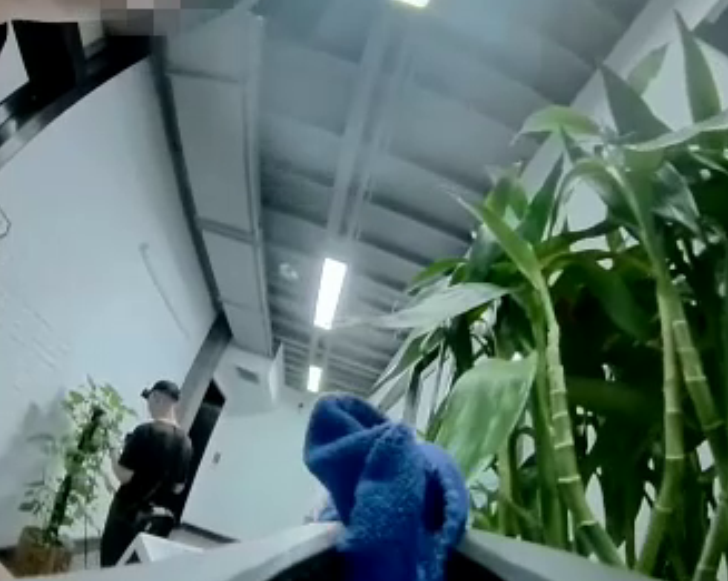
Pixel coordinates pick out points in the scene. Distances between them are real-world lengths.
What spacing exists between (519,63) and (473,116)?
0.42 meters

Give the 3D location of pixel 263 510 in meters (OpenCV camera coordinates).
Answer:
(-1.808, 3.631, 4.889)

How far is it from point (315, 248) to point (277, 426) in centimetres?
386.3

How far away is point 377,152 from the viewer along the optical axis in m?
2.33

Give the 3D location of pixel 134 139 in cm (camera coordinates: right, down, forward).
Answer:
(-168.9, -116.8, 228.4)

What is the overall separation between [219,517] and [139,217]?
195.73 inches

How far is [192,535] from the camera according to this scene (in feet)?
15.45

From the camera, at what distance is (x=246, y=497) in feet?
16.42

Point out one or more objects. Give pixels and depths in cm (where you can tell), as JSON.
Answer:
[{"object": "blue cloth", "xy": [384, 566], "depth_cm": 6.4}, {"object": "person", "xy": [148, 461]}]

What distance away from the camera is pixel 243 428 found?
5.69m

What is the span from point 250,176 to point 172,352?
2509 mm

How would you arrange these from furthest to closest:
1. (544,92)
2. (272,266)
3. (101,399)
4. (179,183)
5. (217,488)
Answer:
1. (217,488)
2. (272,266)
3. (179,183)
4. (101,399)
5. (544,92)

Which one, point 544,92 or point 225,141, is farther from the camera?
point 225,141

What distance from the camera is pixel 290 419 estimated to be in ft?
18.98

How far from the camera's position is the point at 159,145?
259.8 cm

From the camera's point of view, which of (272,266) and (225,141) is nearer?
(225,141)

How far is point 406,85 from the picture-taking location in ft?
6.31

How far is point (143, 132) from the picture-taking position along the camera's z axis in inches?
92.59
